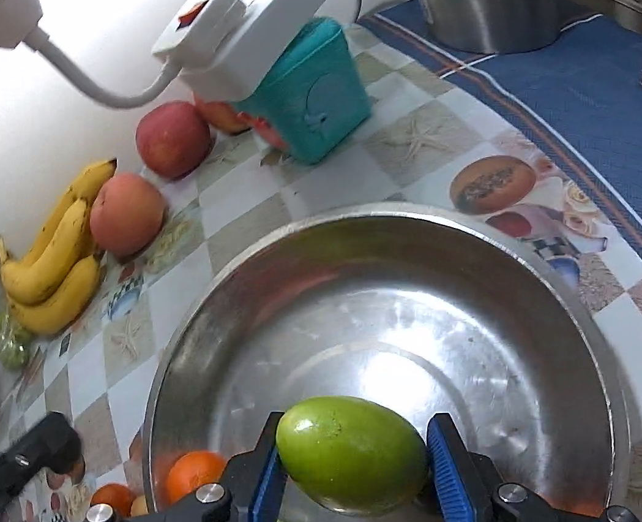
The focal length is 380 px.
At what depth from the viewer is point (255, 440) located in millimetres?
186

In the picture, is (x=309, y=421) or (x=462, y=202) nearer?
(x=309, y=421)

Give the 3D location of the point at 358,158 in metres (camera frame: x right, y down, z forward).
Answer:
(0.025, -0.071, 0.252)

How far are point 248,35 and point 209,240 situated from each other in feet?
0.50

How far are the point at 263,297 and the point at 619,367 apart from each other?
0.19m

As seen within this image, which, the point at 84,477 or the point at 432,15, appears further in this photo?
the point at 432,15

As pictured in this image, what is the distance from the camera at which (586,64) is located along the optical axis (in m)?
0.21

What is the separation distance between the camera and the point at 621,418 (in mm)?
91

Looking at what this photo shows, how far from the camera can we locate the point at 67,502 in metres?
0.24

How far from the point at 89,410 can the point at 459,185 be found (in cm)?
33.1

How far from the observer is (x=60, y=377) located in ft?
1.00

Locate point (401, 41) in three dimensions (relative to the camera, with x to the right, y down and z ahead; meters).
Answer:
(0.070, -0.215, 0.312)

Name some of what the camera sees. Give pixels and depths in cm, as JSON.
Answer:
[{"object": "teal box", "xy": [309, 95], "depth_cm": 22.5}, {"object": "green mango", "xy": [352, 454], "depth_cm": 8.7}, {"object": "steel bowl", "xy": [481, 334], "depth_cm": 15.9}]

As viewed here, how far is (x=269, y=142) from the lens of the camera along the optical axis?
0.27m

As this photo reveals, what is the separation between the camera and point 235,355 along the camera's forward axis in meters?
0.21

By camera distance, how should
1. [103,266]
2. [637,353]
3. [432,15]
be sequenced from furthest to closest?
[103,266] → [432,15] → [637,353]

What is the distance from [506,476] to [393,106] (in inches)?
9.89

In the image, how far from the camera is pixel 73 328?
0.33 meters
